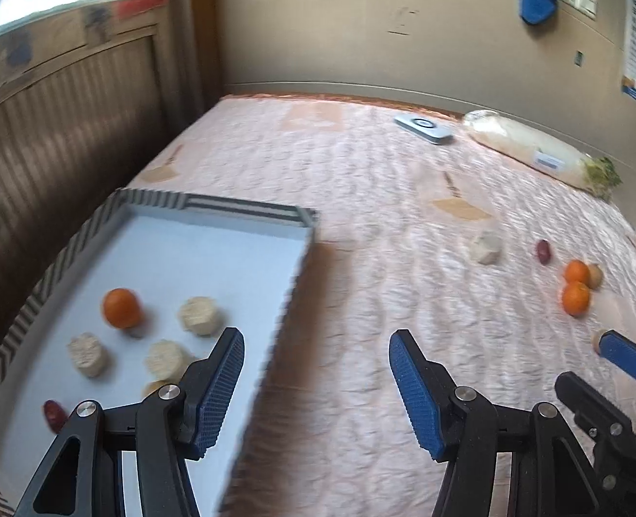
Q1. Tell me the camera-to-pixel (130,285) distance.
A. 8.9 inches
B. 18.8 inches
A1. A

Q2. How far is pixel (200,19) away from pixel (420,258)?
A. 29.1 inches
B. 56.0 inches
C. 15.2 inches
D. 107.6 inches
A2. A

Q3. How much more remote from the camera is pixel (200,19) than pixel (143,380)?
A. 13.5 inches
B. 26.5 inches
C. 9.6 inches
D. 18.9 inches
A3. A

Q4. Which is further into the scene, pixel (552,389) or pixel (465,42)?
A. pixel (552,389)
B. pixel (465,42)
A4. B

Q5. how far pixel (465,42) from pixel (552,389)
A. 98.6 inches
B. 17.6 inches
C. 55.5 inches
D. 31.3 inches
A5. D

